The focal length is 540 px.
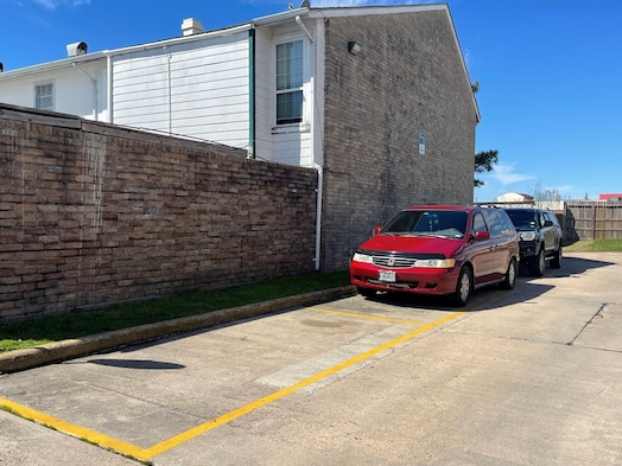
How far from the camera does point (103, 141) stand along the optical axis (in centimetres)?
768

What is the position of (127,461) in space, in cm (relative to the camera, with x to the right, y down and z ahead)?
(-119, 148, 345)

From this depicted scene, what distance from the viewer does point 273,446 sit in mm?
3739

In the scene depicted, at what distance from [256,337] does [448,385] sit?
2737 millimetres

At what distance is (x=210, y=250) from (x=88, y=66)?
32.5 feet

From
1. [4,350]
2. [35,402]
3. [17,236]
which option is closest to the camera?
[35,402]

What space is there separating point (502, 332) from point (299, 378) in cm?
360

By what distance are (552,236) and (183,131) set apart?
1118 centimetres

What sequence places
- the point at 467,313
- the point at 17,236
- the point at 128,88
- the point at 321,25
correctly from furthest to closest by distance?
the point at 128,88 → the point at 321,25 → the point at 467,313 → the point at 17,236

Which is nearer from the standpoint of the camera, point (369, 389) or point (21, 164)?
point (369, 389)

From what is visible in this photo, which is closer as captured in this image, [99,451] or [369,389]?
[99,451]

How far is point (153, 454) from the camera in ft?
11.6

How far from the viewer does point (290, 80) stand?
13250 millimetres

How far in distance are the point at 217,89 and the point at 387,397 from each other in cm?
1064

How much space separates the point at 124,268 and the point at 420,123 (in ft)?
41.2

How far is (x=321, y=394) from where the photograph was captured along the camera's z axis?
15.9ft

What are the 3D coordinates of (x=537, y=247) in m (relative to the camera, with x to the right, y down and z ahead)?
(6.13, 0.39, 14.64)

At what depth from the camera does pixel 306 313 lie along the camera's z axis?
28.8 ft

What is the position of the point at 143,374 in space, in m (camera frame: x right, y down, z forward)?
(-1.67, 1.41, 5.31)

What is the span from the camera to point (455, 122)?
20889 millimetres

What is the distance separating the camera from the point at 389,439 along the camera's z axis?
3.91 m

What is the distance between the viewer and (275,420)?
4219 millimetres

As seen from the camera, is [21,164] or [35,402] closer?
[35,402]
